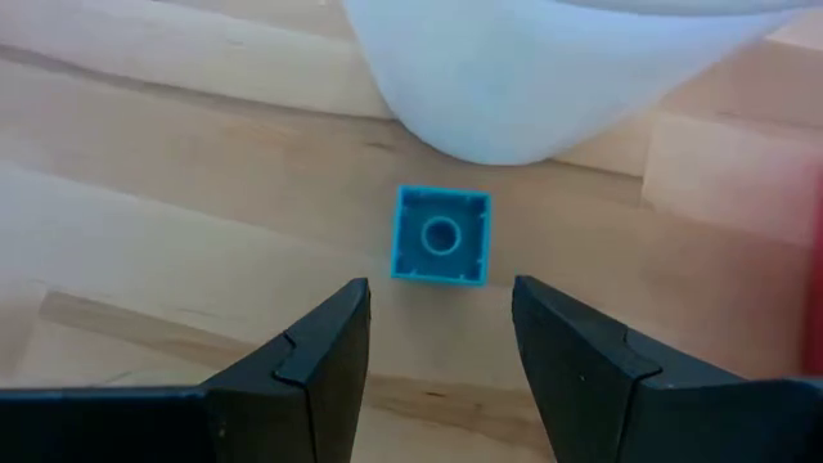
1. If a strip of tape covers one side edge of the picture far enough to hide the white cup @ (565, 77) but not the small blue brick @ (439, 237), which edge is it on: left or right?
Options: left | right
right
2. Which of the small blue brick @ (439, 237) or the white cup @ (565, 77) would a ball rolled straight from the camera at constant speed take longer to hit, if aimed at each in turn?
Options: the small blue brick | the white cup
the small blue brick
3. Would the white cup @ (565, 77) need a longer hook than the small blue brick @ (439, 237) to pull it in to the camera?
Options: no | yes
no
4. Scanning the image from right to left, is the small blue brick @ (439, 237) passed before the white cup @ (565, 77)?
Options: yes | no
no
5. Working up from the photo's lower edge, would the white cup @ (565, 77) be met sooner than the small blue brick @ (439, 237)?
Options: yes | no
no
